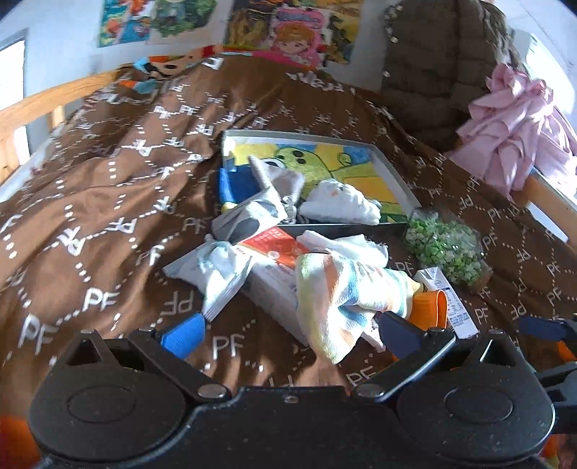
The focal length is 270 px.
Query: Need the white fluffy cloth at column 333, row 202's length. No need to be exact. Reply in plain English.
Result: The true length of the white fluffy cloth at column 333, row 202, not its pixel size, is 11 centimeters.
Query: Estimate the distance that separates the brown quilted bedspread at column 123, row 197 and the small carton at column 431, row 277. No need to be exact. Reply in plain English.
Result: The estimated distance from the small carton at column 431, row 277 to the brown quilted bedspread at column 123, row 197 is 41 centimeters.
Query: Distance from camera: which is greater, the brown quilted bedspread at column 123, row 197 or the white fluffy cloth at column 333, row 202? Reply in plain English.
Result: Between the brown quilted bedspread at column 123, row 197 and the white fluffy cloth at column 333, row 202, the object deeper in the scene is the white fluffy cloth.
